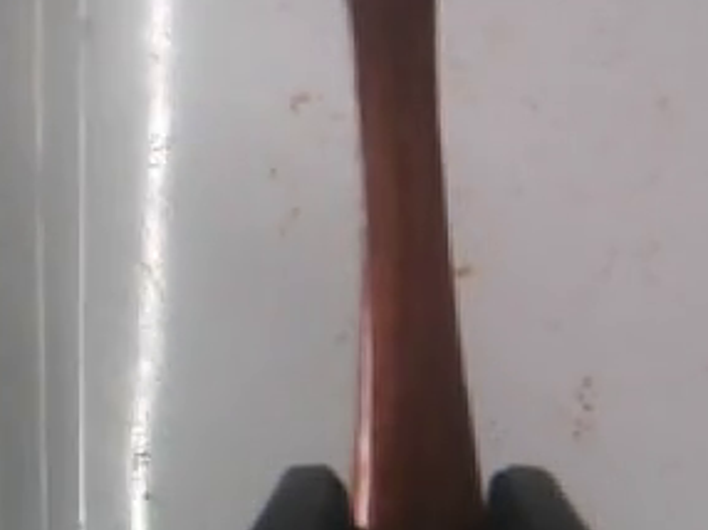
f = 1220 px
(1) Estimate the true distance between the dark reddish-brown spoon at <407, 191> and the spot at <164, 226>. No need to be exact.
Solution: 154 millimetres
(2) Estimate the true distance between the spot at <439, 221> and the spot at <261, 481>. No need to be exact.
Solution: 156 millimetres
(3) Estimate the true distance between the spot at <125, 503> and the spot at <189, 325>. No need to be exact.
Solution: 41 millimetres
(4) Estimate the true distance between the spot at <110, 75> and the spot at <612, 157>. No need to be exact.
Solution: 105 millimetres
